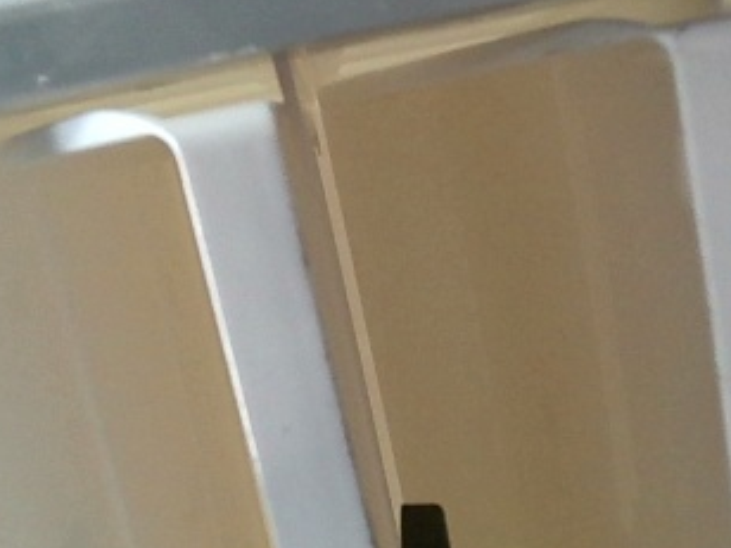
<question>How far does the camera sit from pixel 423,81?
a: 17.9 centimeters
b: 10.8 centimeters</question>
<answer>a</answer>
<question>Say the depth of pixel 658,179.
a: 14.2 centimeters
b: 27.7 centimeters</question>
<answer>a</answer>
<question>pixel 39,371 further from lens than pixel 494,55
a: Yes
b: No</question>
<answer>a</answer>
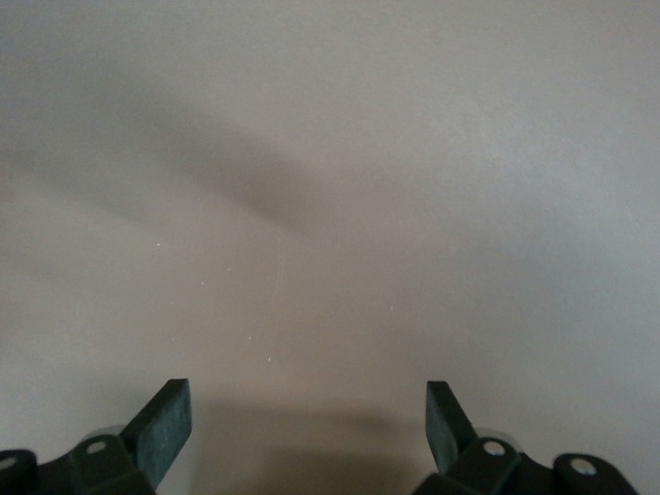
<question>How far does the camera sit from pixel 462,94?
a: 25.5 centimeters
b: 56.0 centimeters</question>
<answer>a</answer>
<question>Say the depth of pixel 383,431.
a: 37.5 centimeters
b: 9.0 centimeters
c: 76.4 centimeters
d: 18.4 centimeters</question>
<answer>a</answer>
<question>pixel 431,35 further from lens than pixel 135,369
a: Yes
b: No</question>
<answer>b</answer>
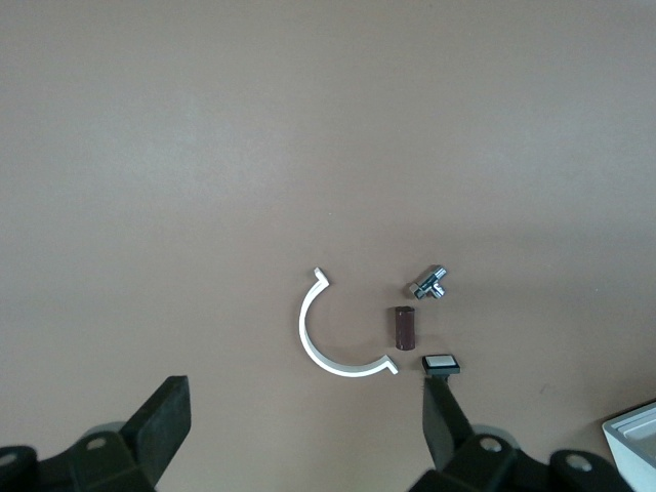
<question>How far does the camera sit from pixel 50,472?
a: 18.5 centimeters
b: 10.2 centimeters
c: 33.6 centimeters
d: 5.6 centimeters</question>
<answer>b</answer>
<question>Say the depth of pixel 305,74.
a: 56.2 centimeters
b: 100.8 centimeters</question>
<answer>a</answer>
